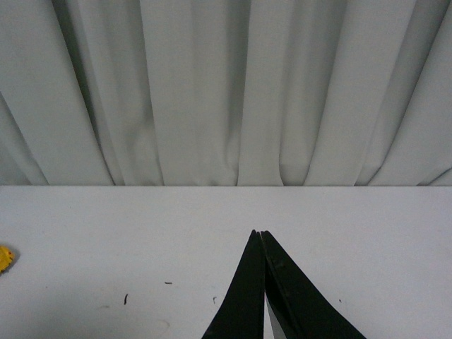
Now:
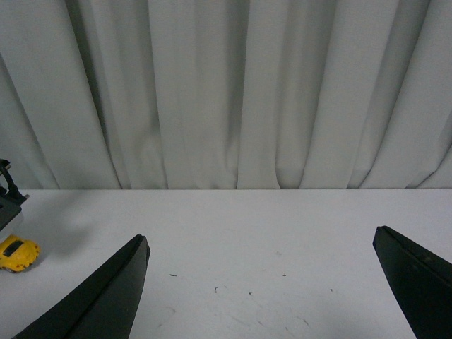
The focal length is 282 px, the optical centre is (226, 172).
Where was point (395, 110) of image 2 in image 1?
[411, 102]
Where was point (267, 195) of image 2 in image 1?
[269, 193]
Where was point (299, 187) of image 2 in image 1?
[303, 184]
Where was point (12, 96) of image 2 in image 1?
out of view
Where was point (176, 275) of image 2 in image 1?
[171, 283]
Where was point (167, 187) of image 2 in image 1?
[162, 183]
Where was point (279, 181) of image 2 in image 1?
[282, 177]
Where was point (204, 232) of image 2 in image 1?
[202, 233]
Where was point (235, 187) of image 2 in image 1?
[235, 184]
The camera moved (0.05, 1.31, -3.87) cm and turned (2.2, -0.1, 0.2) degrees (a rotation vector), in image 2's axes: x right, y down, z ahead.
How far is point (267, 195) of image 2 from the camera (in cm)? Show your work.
In image 1: (269, 193)
Lens distortion: small
Without the rotation = (269, 193) rotated by (-2.2, 0.1, -0.2) degrees = (270, 204)
Disparity in y = 204 - 195 = 9 px, too small to triangulate
Depth ≈ 57.1 cm
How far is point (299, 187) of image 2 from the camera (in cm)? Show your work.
In image 1: (303, 184)
Lens distortion: small
Without the rotation = (303, 184) rotated by (-2.2, 0.1, -0.2) degrees = (304, 195)
Disparity in y = 195 - 187 = 8 px, too small to triangulate
Depth ≈ 58.6 cm
